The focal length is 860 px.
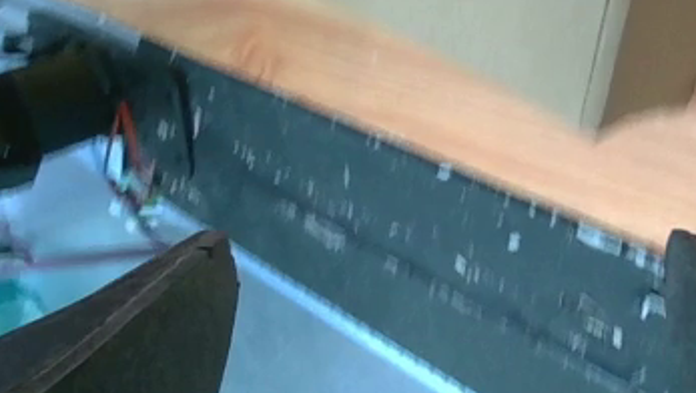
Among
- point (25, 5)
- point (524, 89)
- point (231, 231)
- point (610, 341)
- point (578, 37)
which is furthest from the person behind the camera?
point (25, 5)

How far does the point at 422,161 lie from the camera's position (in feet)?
1.27

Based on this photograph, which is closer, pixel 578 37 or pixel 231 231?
pixel 578 37

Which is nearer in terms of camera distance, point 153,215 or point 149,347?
point 149,347

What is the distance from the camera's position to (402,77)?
37.4 cm

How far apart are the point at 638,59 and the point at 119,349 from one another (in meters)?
0.17

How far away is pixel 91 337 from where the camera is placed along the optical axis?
0.325 ft

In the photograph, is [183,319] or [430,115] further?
[430,115]

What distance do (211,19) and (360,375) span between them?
21.6cm

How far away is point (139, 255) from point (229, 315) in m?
0.56

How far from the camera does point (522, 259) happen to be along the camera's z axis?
1.181 ft

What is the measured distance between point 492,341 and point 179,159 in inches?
9.92

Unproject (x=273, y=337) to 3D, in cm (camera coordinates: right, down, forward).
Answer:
(-4.5, 8.9, 56.4)

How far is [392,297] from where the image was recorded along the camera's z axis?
0.44 meters

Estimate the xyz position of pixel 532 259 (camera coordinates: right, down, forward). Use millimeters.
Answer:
(78, 26, 354)

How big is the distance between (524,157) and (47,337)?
26.0 cm

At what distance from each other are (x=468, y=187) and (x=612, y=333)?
3.38 inches

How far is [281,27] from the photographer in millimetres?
428

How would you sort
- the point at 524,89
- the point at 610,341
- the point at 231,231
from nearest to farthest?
the point at 524,89 → the point at 610,341 → the point at 231,231

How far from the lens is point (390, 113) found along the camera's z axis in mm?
390

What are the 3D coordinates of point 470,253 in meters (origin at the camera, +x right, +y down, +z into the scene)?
(0.056, 0.025, 0.383)

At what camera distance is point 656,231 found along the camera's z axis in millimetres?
301

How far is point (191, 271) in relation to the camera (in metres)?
0.12
